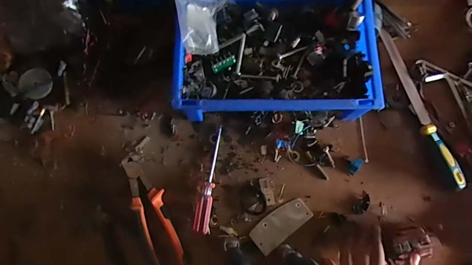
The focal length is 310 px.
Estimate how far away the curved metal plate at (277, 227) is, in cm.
49.4
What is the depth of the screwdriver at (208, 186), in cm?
50.2
